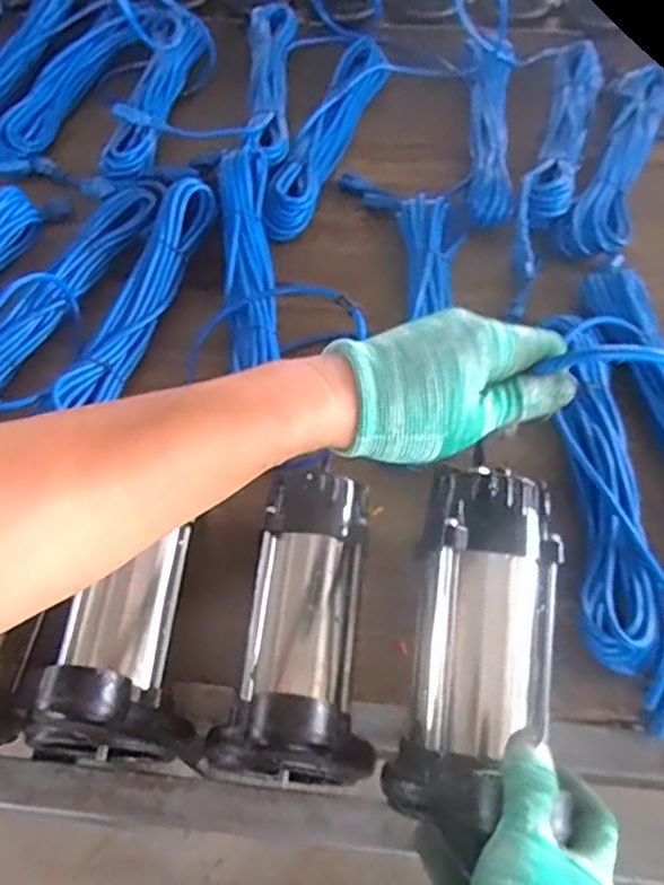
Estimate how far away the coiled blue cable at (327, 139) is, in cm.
89.6
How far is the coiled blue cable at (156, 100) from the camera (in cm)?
93.3
